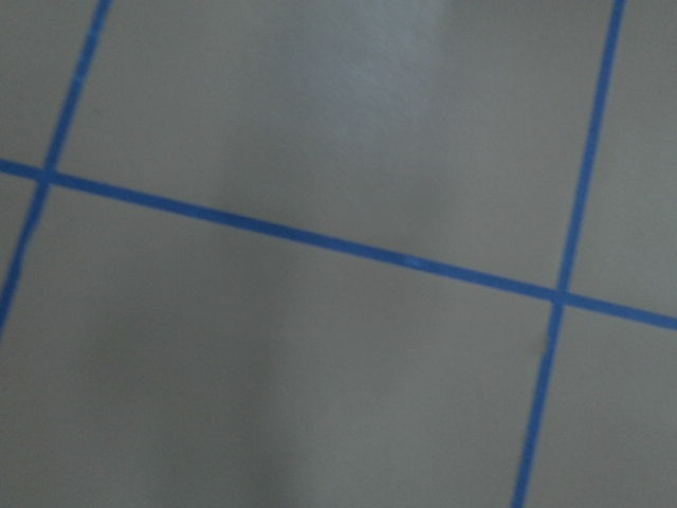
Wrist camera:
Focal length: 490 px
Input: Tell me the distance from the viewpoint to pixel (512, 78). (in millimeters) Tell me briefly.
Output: From where the picture was taken, pixel (512, 78) is about 393mm away.
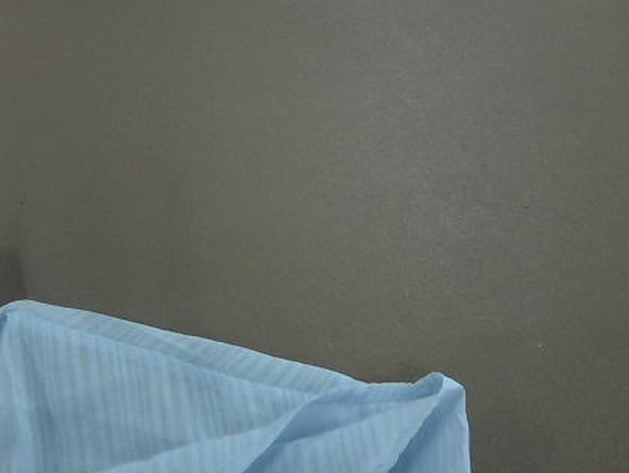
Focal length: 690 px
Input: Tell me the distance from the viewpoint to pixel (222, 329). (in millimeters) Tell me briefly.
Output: From where the picture was taken, pixel (222, 329) is about 293mm away.
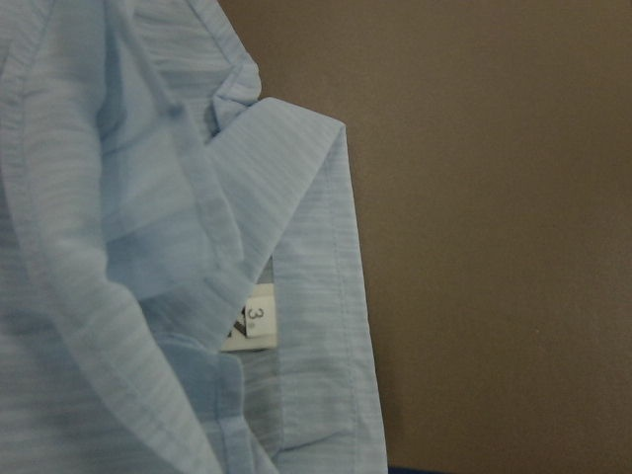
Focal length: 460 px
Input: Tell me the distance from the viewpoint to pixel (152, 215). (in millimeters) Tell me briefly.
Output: From where the picture was taken, pixel (152, 215) is about 174mm away.
